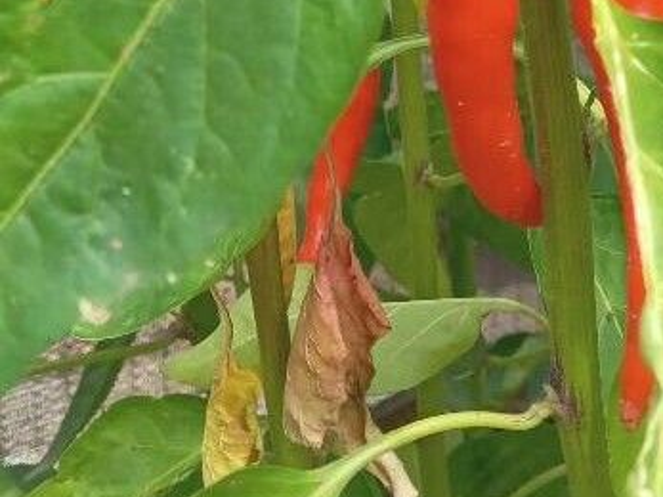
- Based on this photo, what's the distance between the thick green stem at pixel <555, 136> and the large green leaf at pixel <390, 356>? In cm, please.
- 11 centimetres
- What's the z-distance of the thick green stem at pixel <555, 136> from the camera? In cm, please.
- 41 centimetres
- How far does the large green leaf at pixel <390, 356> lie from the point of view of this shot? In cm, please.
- 50 centimetres
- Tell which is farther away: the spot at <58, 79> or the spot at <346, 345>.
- the spot at <346, 345>
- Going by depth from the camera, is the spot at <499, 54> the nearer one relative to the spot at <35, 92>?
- no
